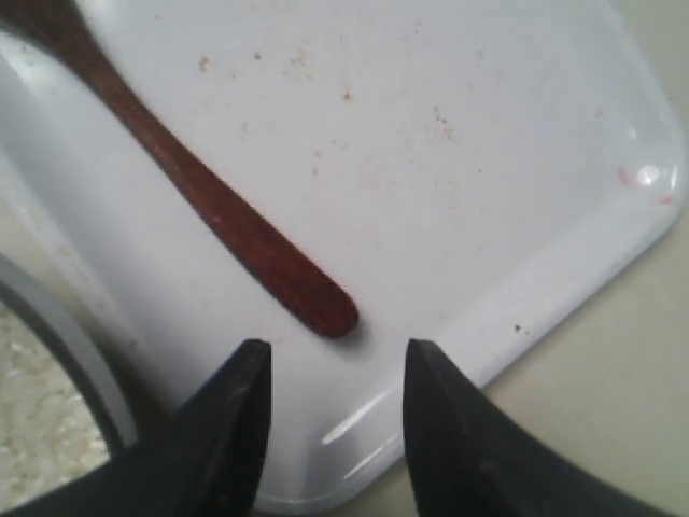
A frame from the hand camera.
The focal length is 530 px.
Q: I want to know how far pixel 443,42 is from the camera. Roughly is fine.
A: Close to 17 cm.
Q: What depth does the camera see pixel 206,499 at? Roughly is fine.
A: The depth is 6 cm.
Q: distance pixel 402,29 and pixel 677,135
Roughly is fine.
A: Roughly 11 cm.
Q: What's the depth to pixel 618,430? Roughly is fine.
A: Looks like 19 cm.
Q: Find the distance between pixel 277,236 and the camera. Roughly is fine.
A: That's 15 cm.
Q: How far away does pixel 431,302 sit from the point where this was shot? Roughly is fine.
A: Estimated at 17 cm.
